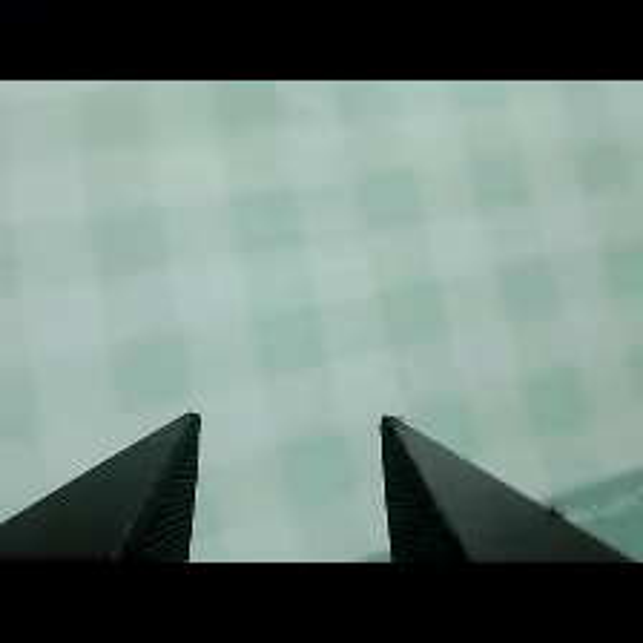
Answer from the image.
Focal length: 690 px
Prompt: Looking at this photo, is pixel (543, 124) or pixel (383, 400) farther from where the picture was taken?
Response: pixel (543, 124)

Prompt: how far is pixel (609, 523) from pixel (363, 285) in real life
Give it in cm. Just the number.
Response: 20.7

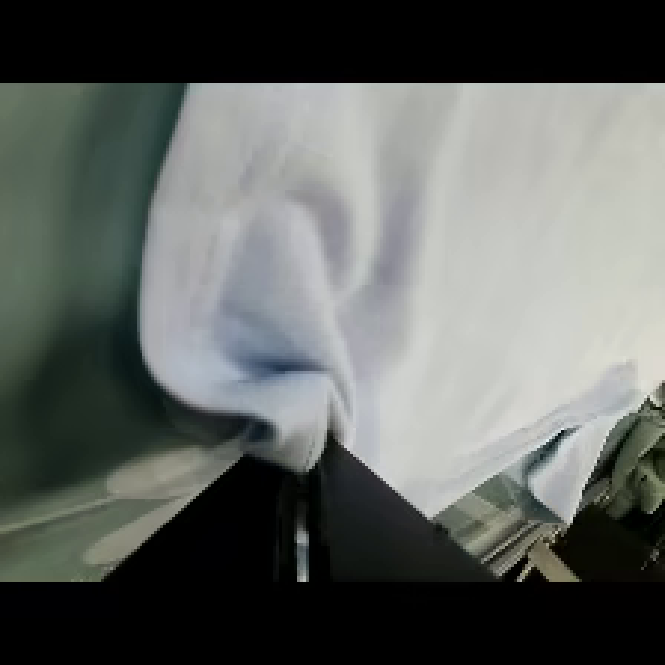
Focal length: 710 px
Prompt: Looking at this photo, is pixel (31, 473) or pixel (108, 197) farther from where the picture was taken?
Response: pixel (31, 473)

Prompt: how far is pixel (84, 351) from pixel (108, 197) in real life
Give it in cm. Just the number.
Response: 2.8

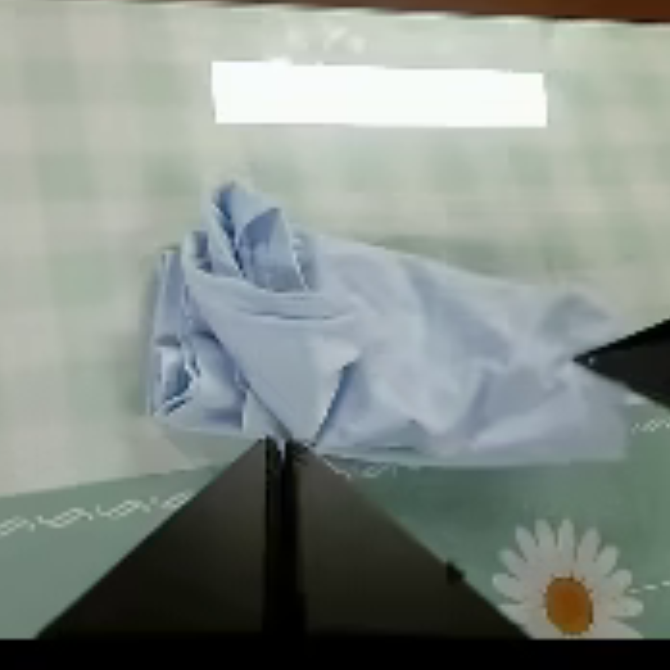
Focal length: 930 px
Prompt: Looking at this photo, is pixel (498, 256) or pixel (48, 198) farther from where the picture was taken?
Response: pixel (498, 256)

Prompt: how far is pixel (25, 352) from pixel (125, 502) in real life
Give it in cm. Just the number.
Response: 11.2

